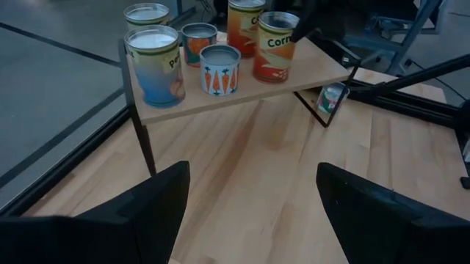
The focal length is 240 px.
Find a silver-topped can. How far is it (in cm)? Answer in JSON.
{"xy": [145, 14], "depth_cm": 36.3}
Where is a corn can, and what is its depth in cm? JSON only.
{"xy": [244, 19], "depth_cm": 41.8}
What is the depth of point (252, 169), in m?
0.477
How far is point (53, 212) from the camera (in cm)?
39.3
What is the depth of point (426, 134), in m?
0.576
